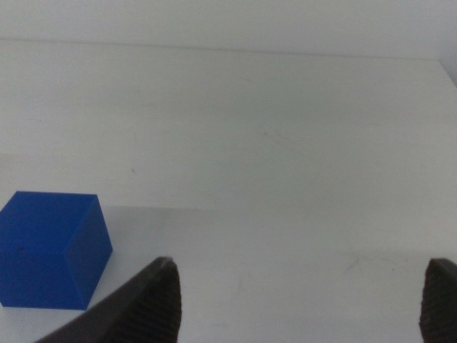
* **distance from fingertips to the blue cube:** 7.3 in.
